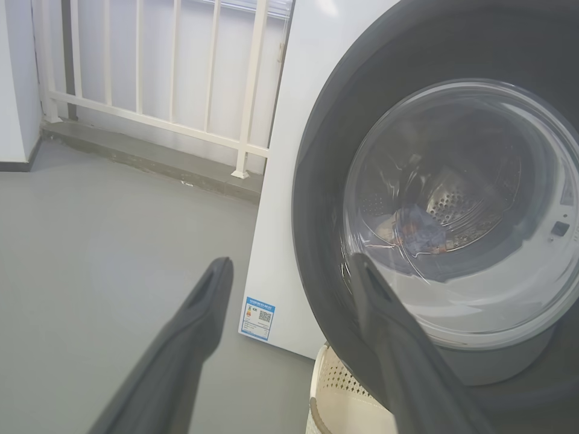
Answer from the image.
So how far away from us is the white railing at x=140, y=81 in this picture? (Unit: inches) Looks like 49.0 inches.
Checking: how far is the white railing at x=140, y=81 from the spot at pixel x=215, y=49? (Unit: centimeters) It comes to 39.0 centimeters.
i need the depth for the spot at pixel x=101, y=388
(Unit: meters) That's 0.540 meters.
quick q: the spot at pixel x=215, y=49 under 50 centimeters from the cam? no
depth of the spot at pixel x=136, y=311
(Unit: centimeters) 70.8 centimeters, roughly.
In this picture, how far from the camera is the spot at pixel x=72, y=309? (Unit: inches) Roughly 26.9 inches.
